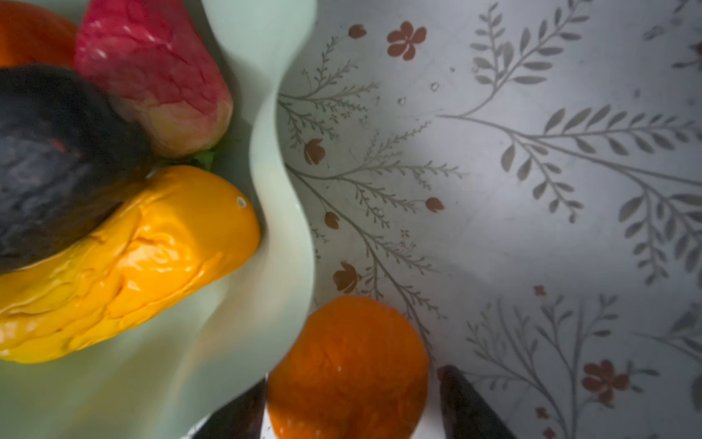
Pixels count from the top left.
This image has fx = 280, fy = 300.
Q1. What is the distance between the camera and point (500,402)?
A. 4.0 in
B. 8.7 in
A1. A

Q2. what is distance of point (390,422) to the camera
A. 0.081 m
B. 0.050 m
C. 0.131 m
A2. A

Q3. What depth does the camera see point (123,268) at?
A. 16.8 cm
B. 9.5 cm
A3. B

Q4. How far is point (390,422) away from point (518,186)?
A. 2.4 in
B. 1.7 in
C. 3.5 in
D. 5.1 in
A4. C

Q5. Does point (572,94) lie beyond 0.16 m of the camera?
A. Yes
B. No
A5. B

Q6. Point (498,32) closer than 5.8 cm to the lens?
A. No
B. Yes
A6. A

